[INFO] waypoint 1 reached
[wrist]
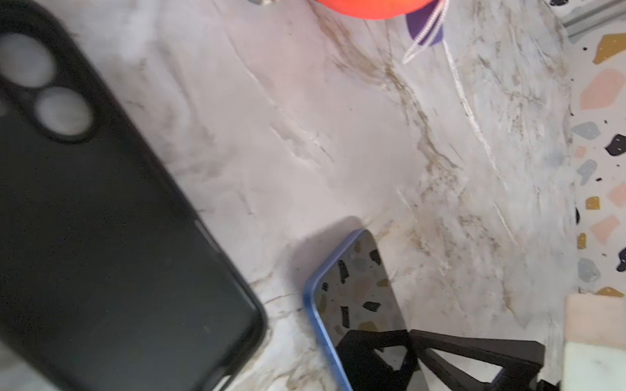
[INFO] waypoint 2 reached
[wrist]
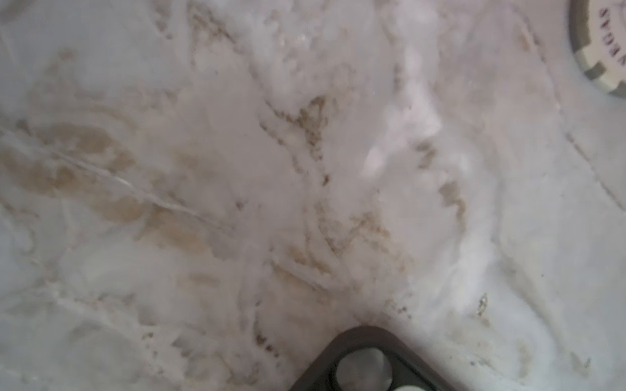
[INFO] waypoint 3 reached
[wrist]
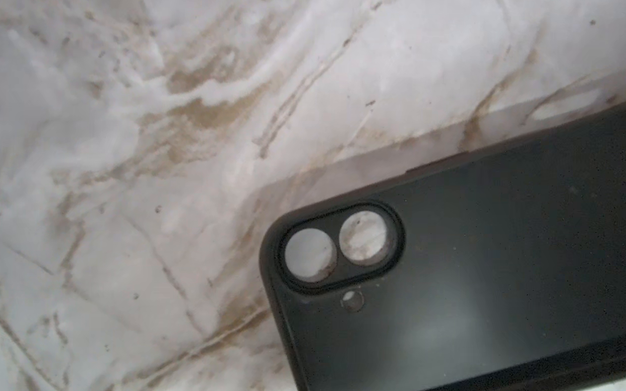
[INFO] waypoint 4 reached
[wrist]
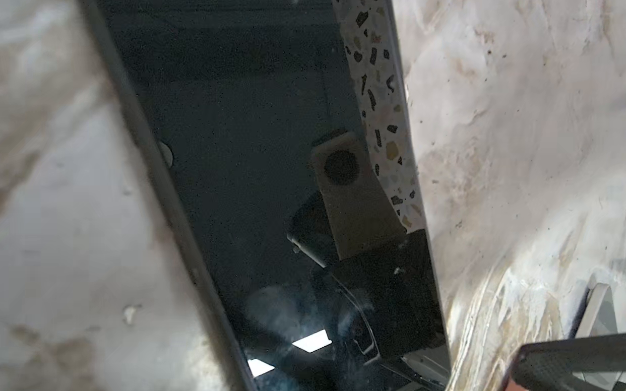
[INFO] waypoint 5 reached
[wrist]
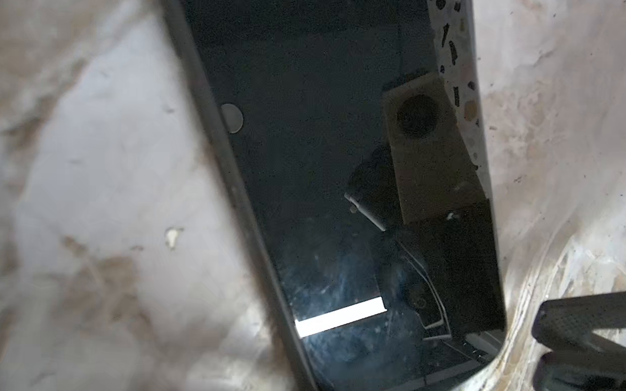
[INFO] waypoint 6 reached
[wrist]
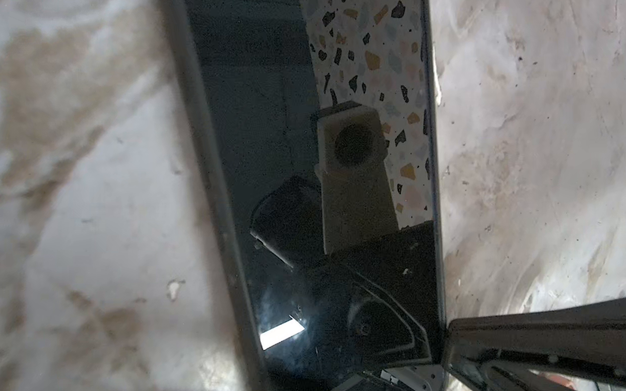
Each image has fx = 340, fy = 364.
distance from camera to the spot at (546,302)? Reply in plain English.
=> I'd estimate 191 mm.
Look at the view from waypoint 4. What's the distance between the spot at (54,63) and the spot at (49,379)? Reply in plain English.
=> roughly 59 mm
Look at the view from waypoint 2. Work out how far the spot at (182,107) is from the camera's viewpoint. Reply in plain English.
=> 98 mm or so.
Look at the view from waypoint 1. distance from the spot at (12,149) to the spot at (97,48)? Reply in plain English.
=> roughly 48 mm
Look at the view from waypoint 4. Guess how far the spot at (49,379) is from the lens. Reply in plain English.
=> Estimated at 65 mm.
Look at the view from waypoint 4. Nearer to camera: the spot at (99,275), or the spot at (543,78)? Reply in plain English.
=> The spot at (99,275) is closest.
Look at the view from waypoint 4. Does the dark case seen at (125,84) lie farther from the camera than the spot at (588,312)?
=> No.
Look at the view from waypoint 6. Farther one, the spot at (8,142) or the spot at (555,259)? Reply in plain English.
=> The spot at (555,259) sits farther back.
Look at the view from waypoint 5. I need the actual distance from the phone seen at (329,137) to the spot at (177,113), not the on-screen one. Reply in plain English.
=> Estimated: 36 mm.
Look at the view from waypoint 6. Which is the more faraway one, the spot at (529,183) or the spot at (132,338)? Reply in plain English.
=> The spot at (529,183) is further away.
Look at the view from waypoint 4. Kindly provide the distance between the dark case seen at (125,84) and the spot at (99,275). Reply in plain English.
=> Looks like 38 mm.
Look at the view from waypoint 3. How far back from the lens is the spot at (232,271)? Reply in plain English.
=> Approximately 110 mm.
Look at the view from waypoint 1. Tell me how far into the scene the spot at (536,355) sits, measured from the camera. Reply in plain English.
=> It's 190 mm away.
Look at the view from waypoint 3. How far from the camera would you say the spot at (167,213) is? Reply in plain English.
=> Maybe 110 mm.
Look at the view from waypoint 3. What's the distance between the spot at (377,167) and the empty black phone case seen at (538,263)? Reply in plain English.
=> Around 56 mm, point to point.
